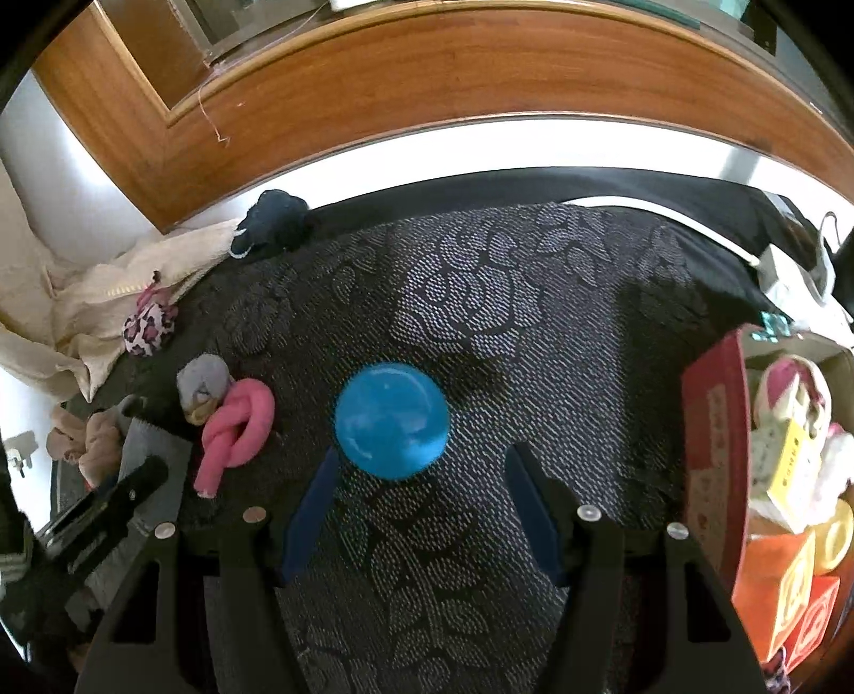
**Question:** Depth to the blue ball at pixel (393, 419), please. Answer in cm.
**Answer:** About 13.2 cm.

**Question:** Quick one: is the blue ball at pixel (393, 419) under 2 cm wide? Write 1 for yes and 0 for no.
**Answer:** 0

